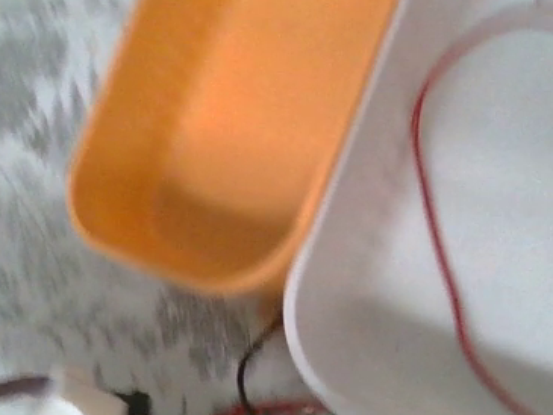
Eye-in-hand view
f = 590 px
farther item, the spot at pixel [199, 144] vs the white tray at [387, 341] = the spot at pixel [199, 144]
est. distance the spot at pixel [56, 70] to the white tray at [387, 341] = 35 cm
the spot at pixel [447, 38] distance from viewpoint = 32 cm
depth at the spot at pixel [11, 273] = 43 cm
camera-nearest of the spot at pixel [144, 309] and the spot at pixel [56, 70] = the spot at pixel [144, 309]
